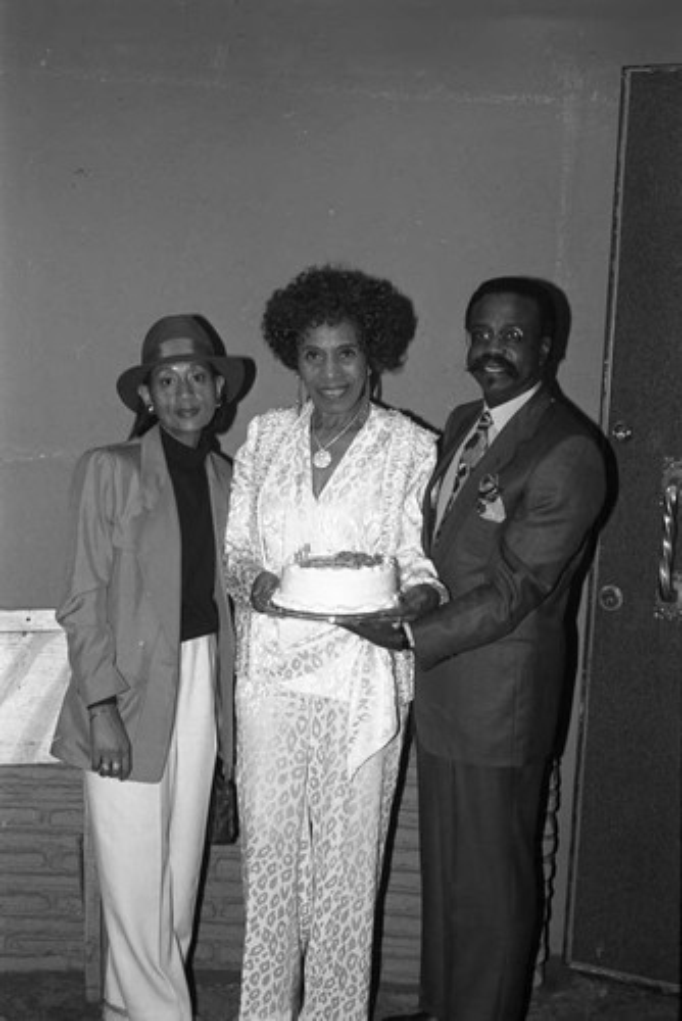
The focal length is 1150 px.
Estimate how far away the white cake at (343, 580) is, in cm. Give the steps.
Endpoints: (278, 584), (398, 584)
True size ~ 29.4 cm
Apparent size = 398 - 278 = 120 px
Depth = focal length * true size / apparent size = 1150 * 29.4 / 120 = 281.8 cm
